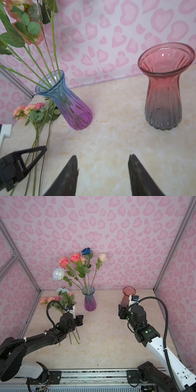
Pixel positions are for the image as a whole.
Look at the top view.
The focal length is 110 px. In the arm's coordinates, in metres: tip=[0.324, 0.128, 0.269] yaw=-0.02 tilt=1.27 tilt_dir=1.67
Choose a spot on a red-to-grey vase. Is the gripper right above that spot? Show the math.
Red-to-grey vase: pixel (164, 94)
Going straight down, the gripper lands at: (141, 195)
Gap right in the image ≈ 0.107 m
Gap up in the image ≈ 0.148 m
Image right, in the arm's axes = (cos(yaw), sin(yaw)) = (cos(-0.02), sin(-0.02)) = (1.000, -0.020)
Image up, in the arm's axes = (-sin(yaw), cos(yaw)) = (0.020, 1.000)
Move = gap right × image right + gap up × image up = 0.107 × (1.000, -0.020) + 0.148 × (0.020, 1.000) = (0.110, 0.146) m
Goal = tip + move = (0.324, 0.128) + (0.110, 0.146) = (0.434, 0.274) m
Distance to move = √(0.110² + 0.146²) = 0.183 m
Lined up (within 0.02 m)? 0.183 ≥ 0.02, so no
